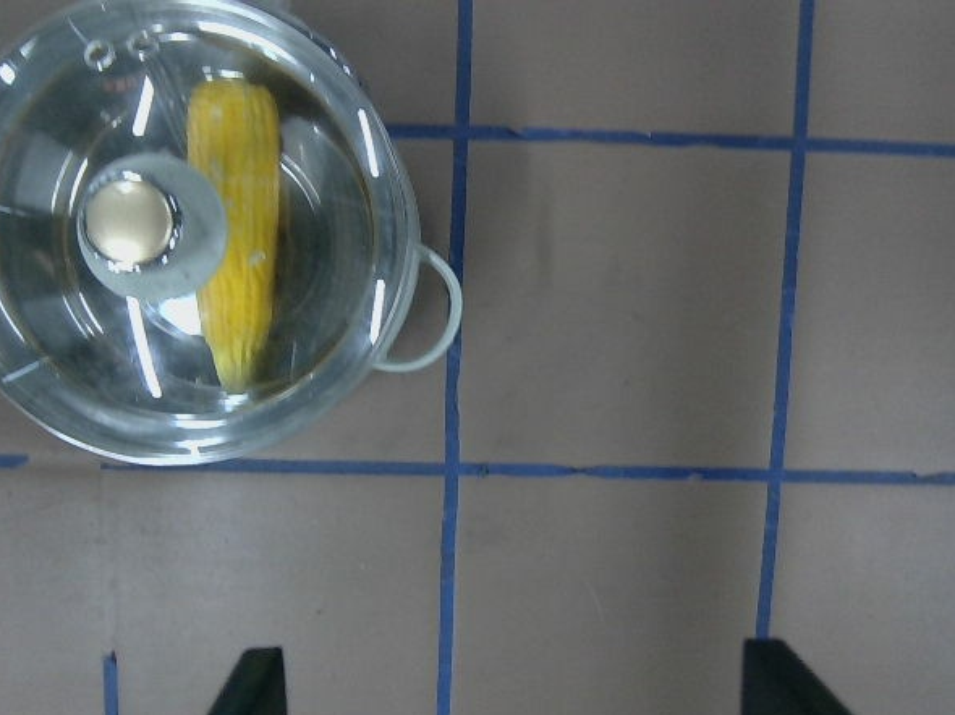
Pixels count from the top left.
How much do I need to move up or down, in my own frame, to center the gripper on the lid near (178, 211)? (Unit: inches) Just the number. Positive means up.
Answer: 4.6
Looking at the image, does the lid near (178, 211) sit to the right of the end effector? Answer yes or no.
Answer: No
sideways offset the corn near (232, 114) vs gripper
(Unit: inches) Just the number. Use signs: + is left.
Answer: 5.3
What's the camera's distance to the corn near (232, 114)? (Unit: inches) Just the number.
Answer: 16.4
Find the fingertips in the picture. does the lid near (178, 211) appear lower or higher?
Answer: Higher
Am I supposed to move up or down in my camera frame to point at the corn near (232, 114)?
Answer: up
